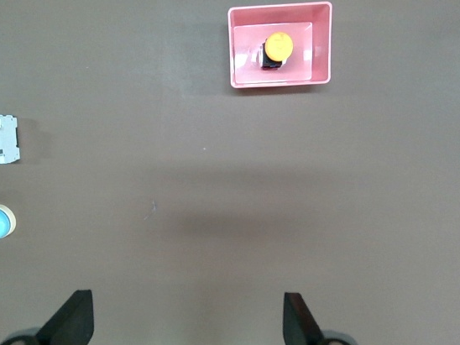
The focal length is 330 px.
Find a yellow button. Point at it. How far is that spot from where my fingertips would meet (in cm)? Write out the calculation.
Where the fingertips would meet: pixel (191, 300), depth: about 16.4 cm
Yellow button: pixel (279, 44), depth: about 45.0 cm
Ahead = object depth - fingertip depth = 45.0 - 16.4 = 28.6 cm
Right of the fingertips: about 10.3 cm
Down from the fingertips: about -25.1 cm
Total distance = sqrt(ahead^2 + right^2 + down^2) = sqrt(28.6^2 + 10.3^2 + (-25.1)^2) = 39.4 cm
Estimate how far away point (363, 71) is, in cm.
53.0
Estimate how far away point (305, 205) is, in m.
0.583
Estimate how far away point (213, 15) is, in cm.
51.8
